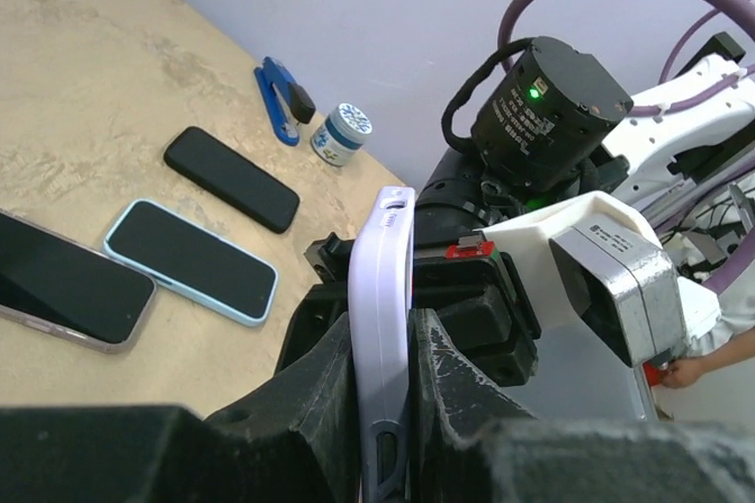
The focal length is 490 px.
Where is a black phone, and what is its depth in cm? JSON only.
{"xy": [201, 159], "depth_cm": 52.4}
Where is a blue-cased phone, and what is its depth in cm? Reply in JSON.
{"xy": [192, 260], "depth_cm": 43.8}
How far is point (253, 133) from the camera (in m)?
0.631
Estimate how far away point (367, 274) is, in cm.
9.9
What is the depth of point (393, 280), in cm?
9.8
